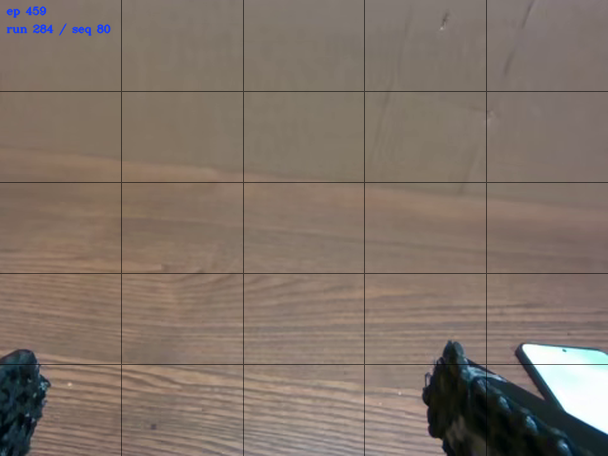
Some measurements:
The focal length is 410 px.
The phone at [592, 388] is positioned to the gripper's right.
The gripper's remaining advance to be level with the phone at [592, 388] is 15.2 centimeters.
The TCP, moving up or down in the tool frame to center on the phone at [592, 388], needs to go 17.1 centimeters down.
